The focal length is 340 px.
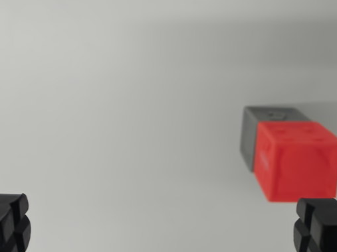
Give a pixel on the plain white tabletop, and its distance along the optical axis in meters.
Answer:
[118, 89], 0.359 meters

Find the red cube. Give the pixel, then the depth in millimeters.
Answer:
[299,162], 269 millimeters

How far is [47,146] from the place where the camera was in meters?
0.38

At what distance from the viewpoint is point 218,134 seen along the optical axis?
374mm

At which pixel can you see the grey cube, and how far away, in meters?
(248,137), 0.341 meters

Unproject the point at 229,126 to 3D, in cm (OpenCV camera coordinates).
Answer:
(6.8, 0.0, 37.1)

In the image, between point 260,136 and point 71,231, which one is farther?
point 71,231

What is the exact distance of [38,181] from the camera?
393mm

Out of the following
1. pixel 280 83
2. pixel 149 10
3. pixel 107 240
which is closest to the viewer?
pixel 149 10

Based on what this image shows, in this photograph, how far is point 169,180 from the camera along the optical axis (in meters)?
0.39

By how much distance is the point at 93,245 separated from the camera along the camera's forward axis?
1.373 ft

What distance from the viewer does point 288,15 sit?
1.101 feet

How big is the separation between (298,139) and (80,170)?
23.9 centimetres

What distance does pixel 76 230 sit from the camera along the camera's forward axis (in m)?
0.41

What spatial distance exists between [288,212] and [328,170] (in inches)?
5.82

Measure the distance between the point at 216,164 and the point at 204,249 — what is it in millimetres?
113

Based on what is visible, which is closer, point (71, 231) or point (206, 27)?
point (206, 27)

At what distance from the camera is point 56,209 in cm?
40.4

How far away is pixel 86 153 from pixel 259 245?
0.24 metres

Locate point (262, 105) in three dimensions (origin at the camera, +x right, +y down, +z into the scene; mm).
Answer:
(101, -23, 364)
